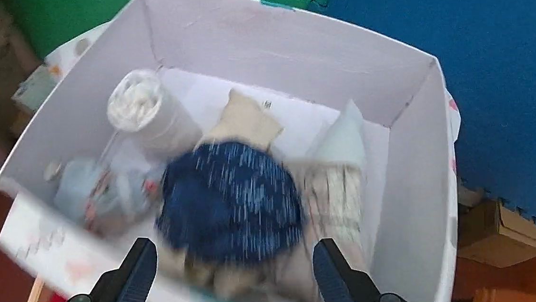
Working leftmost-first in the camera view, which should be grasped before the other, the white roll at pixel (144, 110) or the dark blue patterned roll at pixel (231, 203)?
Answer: the white roll
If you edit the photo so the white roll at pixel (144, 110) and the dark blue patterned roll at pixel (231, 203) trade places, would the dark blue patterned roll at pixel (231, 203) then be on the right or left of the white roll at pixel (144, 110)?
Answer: left
